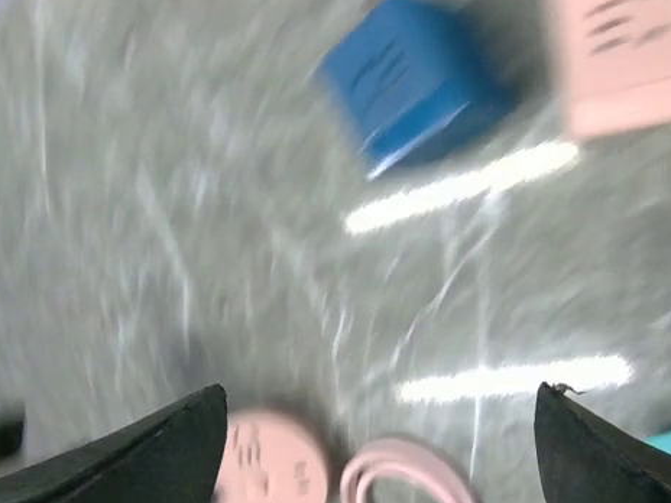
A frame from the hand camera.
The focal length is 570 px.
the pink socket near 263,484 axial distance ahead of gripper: 0.104 m
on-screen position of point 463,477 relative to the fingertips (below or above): below
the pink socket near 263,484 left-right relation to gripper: left
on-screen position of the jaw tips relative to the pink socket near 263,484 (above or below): above
